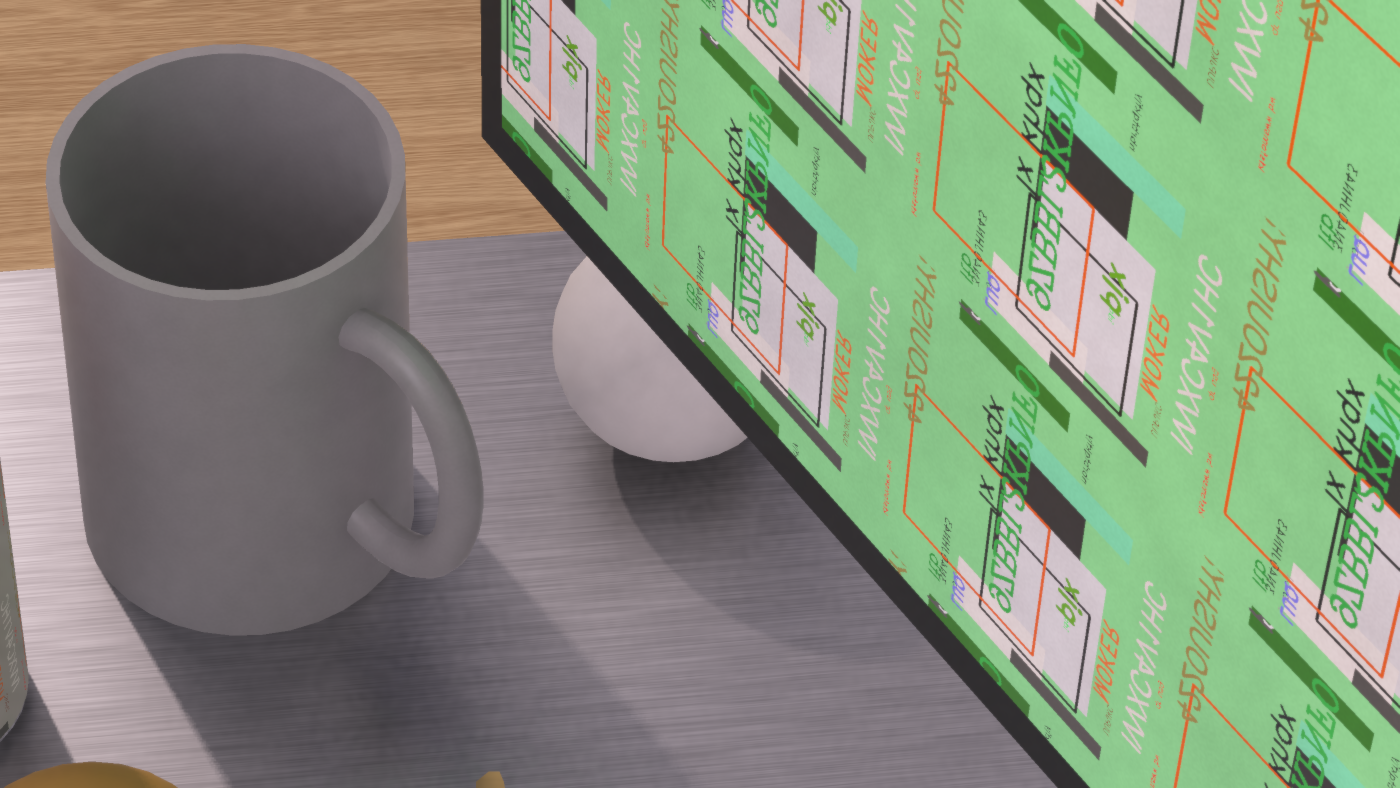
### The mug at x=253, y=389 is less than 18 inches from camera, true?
nope

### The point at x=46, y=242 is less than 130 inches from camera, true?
yep

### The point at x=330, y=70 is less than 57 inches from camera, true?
yep

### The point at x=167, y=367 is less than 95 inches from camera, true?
yep

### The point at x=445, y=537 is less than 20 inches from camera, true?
nope

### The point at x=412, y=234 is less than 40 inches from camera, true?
nope

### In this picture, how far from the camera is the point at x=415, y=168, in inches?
From the viewpoint of this photo, the point at x=415, y=168 is 83.7 inches away.

